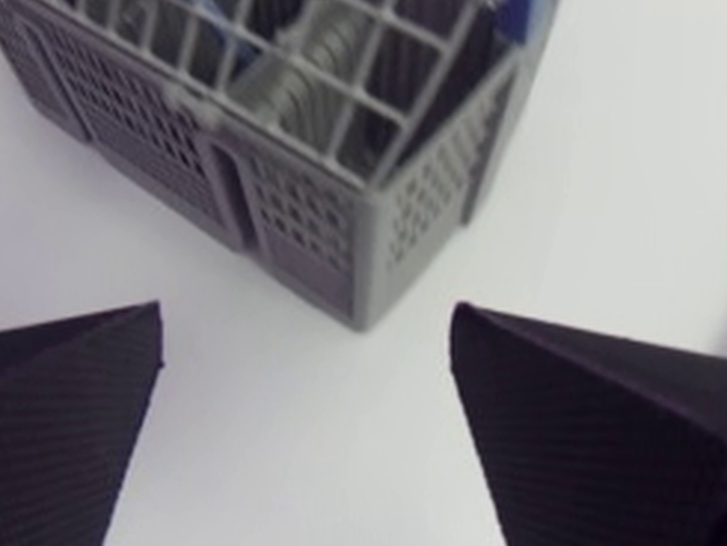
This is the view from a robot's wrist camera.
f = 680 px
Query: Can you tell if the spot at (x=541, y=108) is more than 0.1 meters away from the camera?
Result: Yes
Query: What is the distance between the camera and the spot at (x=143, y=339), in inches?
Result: 4.2 inches
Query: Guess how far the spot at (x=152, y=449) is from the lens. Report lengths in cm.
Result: 24.9 centimeters
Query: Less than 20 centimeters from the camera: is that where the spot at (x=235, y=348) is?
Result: No
